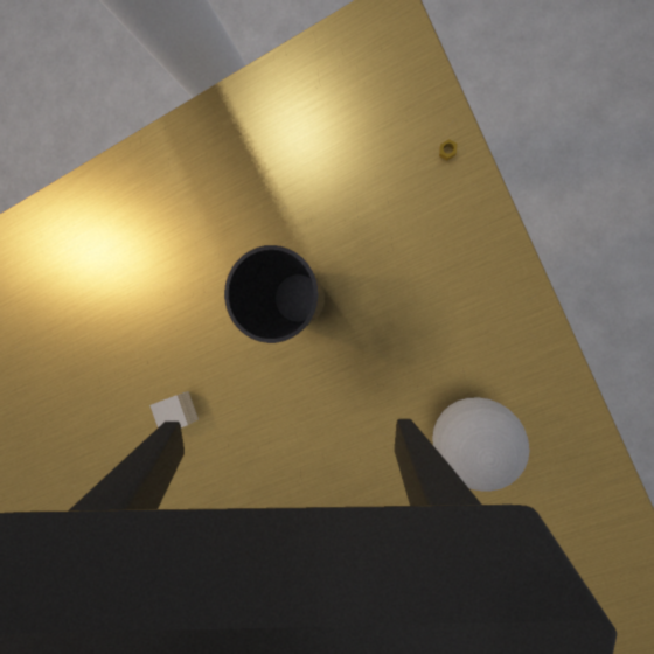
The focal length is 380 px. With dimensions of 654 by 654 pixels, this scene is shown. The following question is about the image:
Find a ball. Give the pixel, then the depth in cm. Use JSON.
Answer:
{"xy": [482, 443], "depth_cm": 25.1}

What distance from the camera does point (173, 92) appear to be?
1.128 metres

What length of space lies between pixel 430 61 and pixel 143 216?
29.0 centimetres

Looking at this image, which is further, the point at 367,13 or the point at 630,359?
the point at 630,359

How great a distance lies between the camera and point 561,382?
301mm

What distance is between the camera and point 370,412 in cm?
32.9

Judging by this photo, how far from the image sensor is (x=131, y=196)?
0.362 m

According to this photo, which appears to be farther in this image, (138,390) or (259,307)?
(138,390)

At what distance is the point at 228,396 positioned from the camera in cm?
35.2

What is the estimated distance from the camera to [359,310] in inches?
12.89

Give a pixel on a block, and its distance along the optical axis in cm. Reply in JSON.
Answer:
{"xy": [175, 410], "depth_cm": 34.2}

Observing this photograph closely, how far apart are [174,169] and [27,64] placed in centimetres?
138.3

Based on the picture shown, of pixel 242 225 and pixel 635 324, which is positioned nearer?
pixel 242 225

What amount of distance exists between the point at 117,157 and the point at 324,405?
0.310 m

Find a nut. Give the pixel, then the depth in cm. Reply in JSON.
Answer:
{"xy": [452, 146], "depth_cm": 30.5}

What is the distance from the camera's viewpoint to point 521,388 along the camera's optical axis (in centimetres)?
30.7

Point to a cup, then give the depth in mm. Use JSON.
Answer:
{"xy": [272, 294], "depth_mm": 330}

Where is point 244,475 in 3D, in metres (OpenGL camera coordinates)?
(-0.077, -0.140, -0.353)

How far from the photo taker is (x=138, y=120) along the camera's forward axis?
1152 mm

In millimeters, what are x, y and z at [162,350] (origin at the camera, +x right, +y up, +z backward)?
(-159, -23, -363)

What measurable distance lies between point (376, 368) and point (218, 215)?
0.659ft
